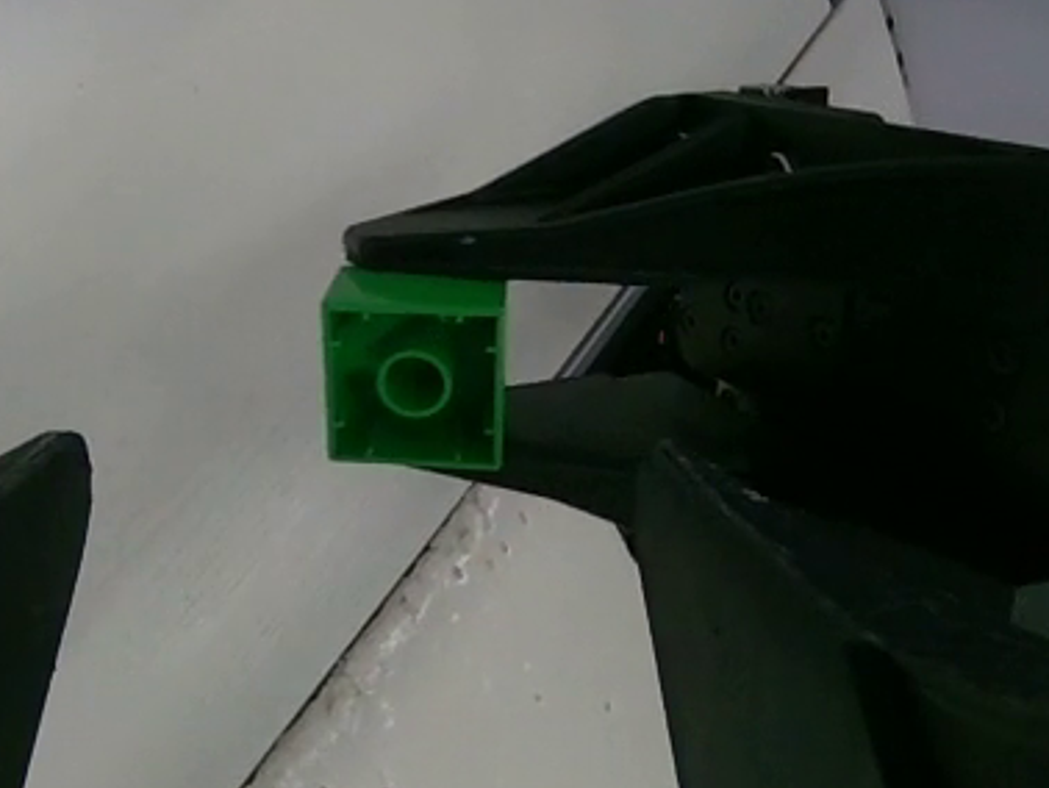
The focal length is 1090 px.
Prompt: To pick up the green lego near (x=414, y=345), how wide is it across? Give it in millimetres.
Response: 30 millimetres

